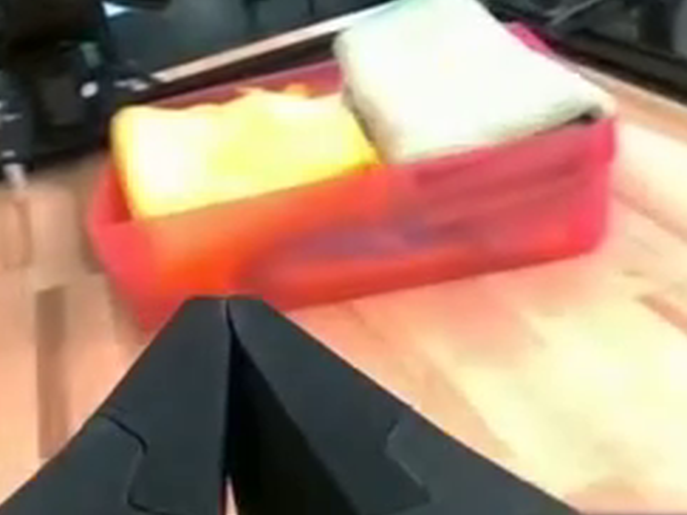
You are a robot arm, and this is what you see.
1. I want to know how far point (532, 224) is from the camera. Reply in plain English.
In this image, the depth of point (532, 224) is roughly 45.0cm.
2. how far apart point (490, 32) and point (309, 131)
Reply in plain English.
The segment joining point (490, 32) and point (309, 131) has a length of 12.5cm.
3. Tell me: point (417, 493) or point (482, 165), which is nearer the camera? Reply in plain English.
Comparing point (417, 493) with point (482, 165), the nearer to the camera is point (417, 493).
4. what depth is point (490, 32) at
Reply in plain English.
The distance from the camera to point (490, 32) is 52.9cm.
